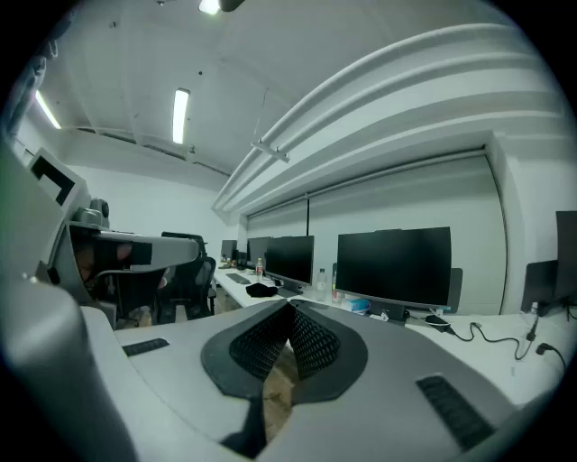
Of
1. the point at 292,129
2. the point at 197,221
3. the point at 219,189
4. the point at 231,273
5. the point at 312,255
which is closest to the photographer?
the point at 312,255

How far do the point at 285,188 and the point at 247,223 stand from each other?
1485 mm

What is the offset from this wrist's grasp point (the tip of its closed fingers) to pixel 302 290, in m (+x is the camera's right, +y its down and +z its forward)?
(0.108, 0.412, 0.943)

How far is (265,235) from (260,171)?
1.051 m

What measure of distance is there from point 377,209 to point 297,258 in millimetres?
757

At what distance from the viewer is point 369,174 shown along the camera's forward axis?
102.7 centimetres

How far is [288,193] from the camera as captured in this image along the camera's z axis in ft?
5.401

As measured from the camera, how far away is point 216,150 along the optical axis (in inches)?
101.13

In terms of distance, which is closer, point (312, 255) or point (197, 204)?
point (312, 255)

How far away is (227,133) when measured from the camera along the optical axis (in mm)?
2140

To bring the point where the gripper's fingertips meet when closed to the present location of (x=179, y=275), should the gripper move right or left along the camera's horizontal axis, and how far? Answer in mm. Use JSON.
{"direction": "left", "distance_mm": 772}

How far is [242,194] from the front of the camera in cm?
243.4

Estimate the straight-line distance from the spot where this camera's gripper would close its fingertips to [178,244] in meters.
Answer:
0.116

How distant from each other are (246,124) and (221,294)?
346.5 centimetres

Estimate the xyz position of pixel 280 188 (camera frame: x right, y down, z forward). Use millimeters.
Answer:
(-120, -585, 1739)

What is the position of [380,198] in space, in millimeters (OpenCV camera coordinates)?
(733, -274, 977)

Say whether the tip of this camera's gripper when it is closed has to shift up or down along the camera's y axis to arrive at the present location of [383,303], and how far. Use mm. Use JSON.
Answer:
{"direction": "down", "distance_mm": 293}

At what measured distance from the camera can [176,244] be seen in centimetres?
11.5

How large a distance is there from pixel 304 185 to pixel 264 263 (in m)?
0.910

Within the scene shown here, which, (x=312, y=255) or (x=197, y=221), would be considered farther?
(x=197, y=221)

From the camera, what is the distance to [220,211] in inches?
120.89

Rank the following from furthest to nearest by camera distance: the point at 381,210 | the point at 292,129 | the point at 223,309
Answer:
the point at 223,309, the point at 292,129, the point at 381,210

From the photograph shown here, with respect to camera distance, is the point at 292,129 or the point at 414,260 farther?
the point at 292,129

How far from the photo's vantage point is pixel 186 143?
88.79 inches

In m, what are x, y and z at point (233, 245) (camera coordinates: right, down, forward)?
(-0.884, 0.210, 2.055)

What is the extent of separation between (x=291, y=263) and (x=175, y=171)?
3.380 metres

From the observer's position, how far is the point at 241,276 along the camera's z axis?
1.382 meters
